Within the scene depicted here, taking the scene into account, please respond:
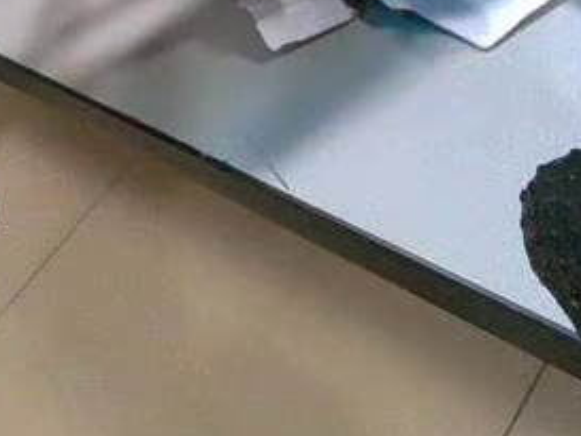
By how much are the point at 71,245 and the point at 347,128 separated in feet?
2.961

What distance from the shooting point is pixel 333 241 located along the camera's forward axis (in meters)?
0.175

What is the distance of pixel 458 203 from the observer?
16.3cm

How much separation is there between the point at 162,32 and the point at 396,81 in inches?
2.49

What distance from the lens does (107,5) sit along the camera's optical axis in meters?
0.221

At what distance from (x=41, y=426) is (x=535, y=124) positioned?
0.855m

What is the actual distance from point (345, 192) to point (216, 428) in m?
0.756

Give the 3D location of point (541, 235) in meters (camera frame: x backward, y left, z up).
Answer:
(-0.104, -0.029, -0.002)

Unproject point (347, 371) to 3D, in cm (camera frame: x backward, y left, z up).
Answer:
(-88.9, -5.4, -14.9)

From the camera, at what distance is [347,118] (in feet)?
0.586

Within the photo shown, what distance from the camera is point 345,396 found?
2.886ft

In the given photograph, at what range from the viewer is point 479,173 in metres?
0.165

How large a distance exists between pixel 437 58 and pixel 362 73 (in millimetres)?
16

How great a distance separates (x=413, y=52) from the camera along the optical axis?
184 mm

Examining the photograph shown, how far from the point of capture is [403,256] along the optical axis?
0.532 feet

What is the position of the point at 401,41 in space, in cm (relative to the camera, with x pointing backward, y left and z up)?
(-18.6, -2.4, 3.9)

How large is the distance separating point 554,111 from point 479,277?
3.8cm

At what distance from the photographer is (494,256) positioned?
155 millimetres
